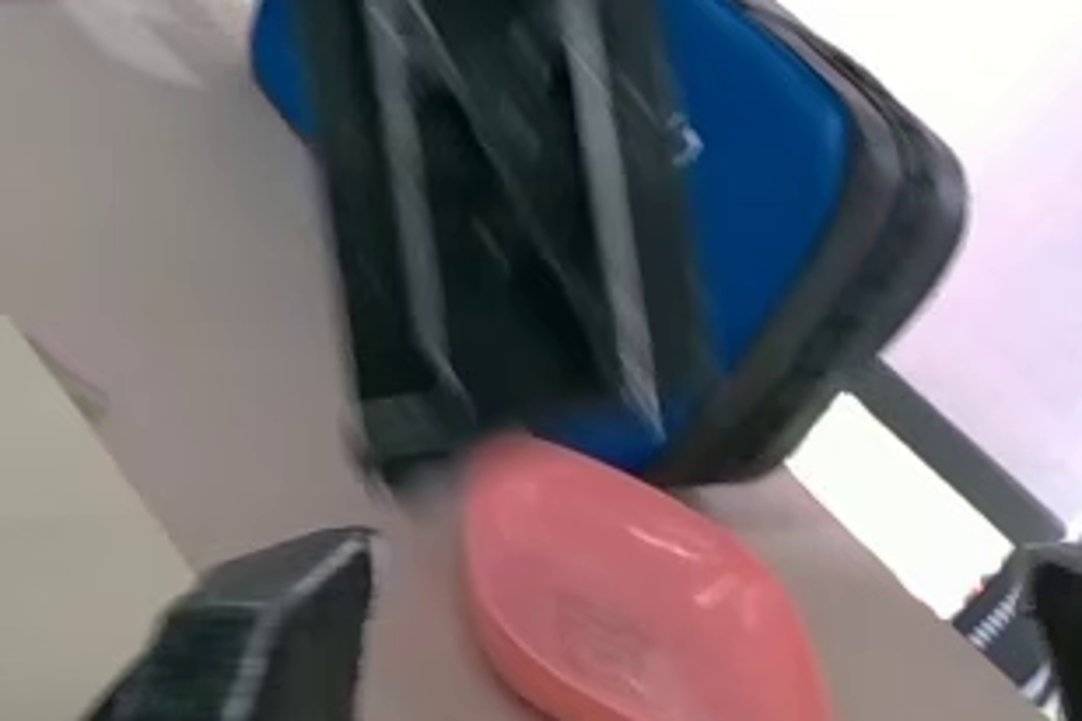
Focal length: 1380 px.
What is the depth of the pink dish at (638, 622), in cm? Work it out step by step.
Physical size ≈ 15.1 cm
Edges: (459, 533), (832, 719)
Size in pixels = √((832 − 459)² + (719 − 533)²) = 417 px
Distance = focal length × physical size / size in pixels = 1380 × 15.1 / 417 = 50.0 cm
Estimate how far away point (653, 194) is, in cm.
10.4
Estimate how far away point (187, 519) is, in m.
0.42
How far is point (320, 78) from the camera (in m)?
0.11
